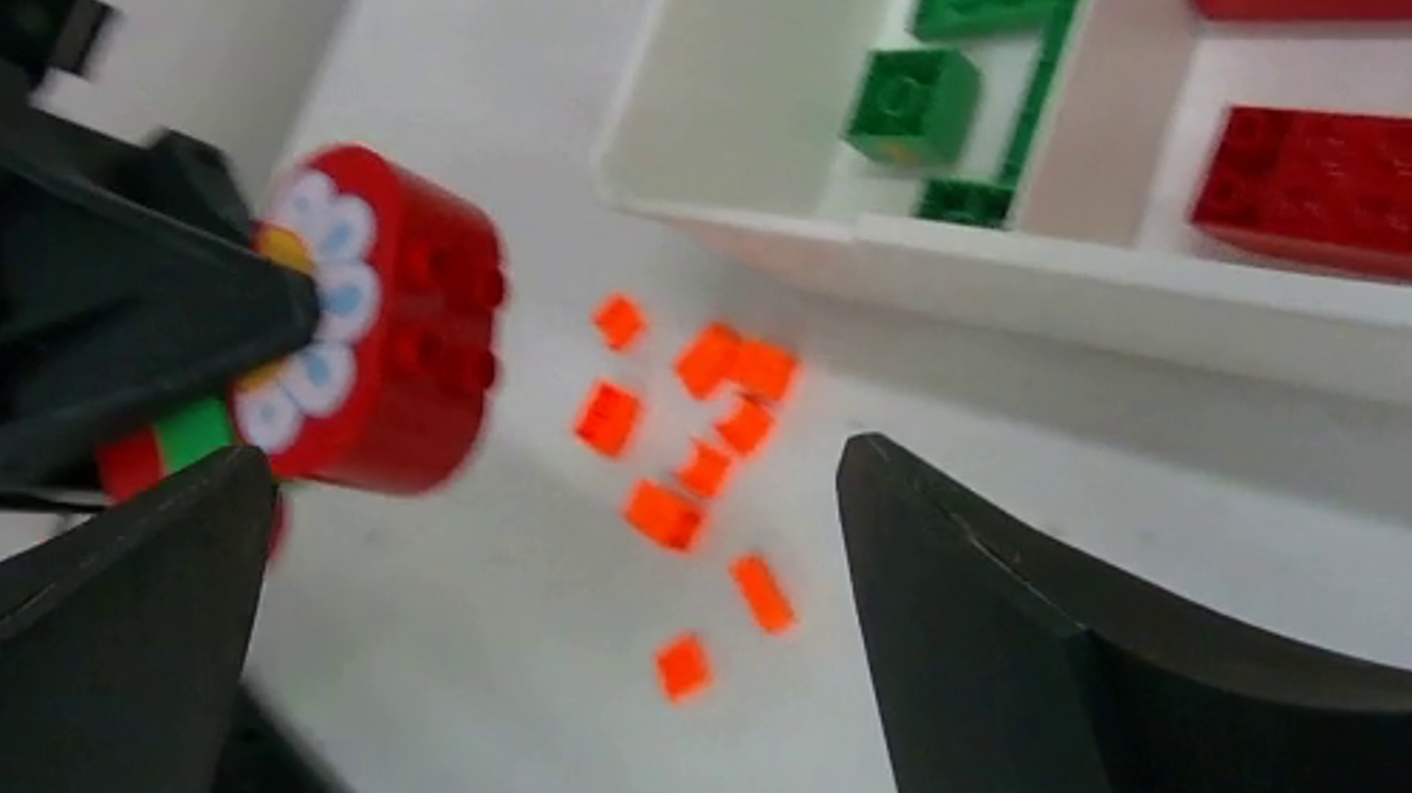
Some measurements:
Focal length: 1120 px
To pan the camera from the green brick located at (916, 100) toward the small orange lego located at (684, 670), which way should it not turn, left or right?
Right

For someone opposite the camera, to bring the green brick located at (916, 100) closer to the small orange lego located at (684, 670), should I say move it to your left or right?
Right

